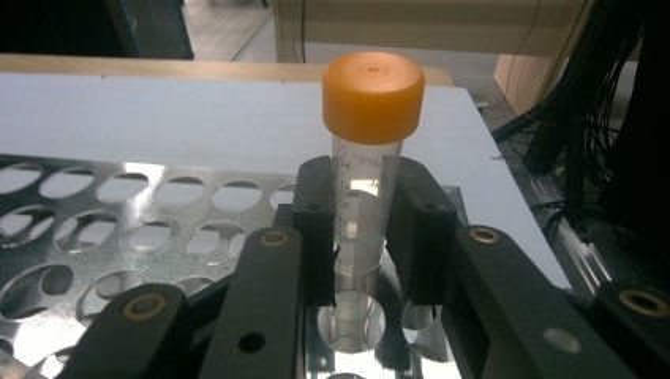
Query: Depth order question: does the orange-capped tube located at (364, 158) come after the surface at (555, 117) going away from the camera? Format: JSON
Result: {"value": false}
Query: The surface at (21, 166) — depth in inches? Format: JSON
Result: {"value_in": 5.7}
Query: dist the surface at (242, 97) to the orange-capped tube located at (364, 158) in inches? Format: JSON
Result: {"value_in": 12.1}
Query: Looking at this photo, what's the depth of the surface at (242, 97) in inches? Format: JSON
Result: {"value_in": 13.6}
Query: From the camera's viewpoint, is the surface at (414, 245) closer in than the surface at (242, 210)? Format: JSON
Result: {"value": true}
Query: Report the depth value at the surface at (236, 78). Use inches. Format: JSON
Result: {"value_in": 16.7}
Query: The surface at (598, 229): more than 18 inches from the lens or not? Format: JSON
Result: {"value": true}
Query: Please determine how far apart the surface at (555, 117) and the surface at (236, 78) are. Use inches. Format: JSON
Result: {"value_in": 46.0}
